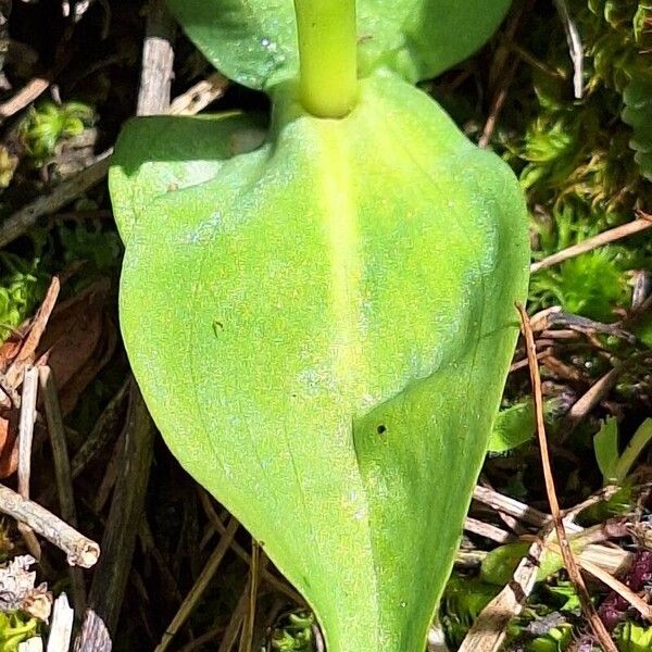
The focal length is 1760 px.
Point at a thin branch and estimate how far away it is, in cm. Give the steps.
Position in the image: (61, 473)
Endpoints: (46, 366), (83, 612)
Apparent size = √((83 - 46)² + (612 - 366)²) = 249 px
Actual size ≈ 3.1 cm
Depth = focal length · actual size / apparent size = 1760 · 3.1 / 249 = 21.9 cm
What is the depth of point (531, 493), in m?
0.211
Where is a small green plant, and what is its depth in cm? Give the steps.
Position in the image: (53, 126)
Endpoints: (24, 143), (89, 107)
Apparent size = √((89 - 24)² + (143 - 107)²) = 74 px
Actual size ≈ 1.0 cm
Depth = focal length · actual size / apparent size = 1760 · 1.0 / 74 = 23.8 cm
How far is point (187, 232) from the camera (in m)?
0.193
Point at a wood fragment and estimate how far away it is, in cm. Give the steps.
Position in the image: (123, 515)
Endpoints: (108, 630), (136, 385)
Apparent size = √((136 - 108)² + (630 - 385)²) = 247 px
Actual size ≈ 2.9 cm
Depth = focal length · actual size / apparent size = 1760 · 2.9 / 247 = 20.7 cm
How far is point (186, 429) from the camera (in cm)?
18.1
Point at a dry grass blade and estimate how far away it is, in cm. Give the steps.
Position in the image: (552, 492)
Endpoints: (516, 306), (604, 649)
Apparent size = √((604 - 516)² + (649 - 306)²) = 354 px
Actual size ≈ 3.8 cm
Depth = focal length · actual size / apparent size = 1760 · 3.8 / 354 = 18.9 cm
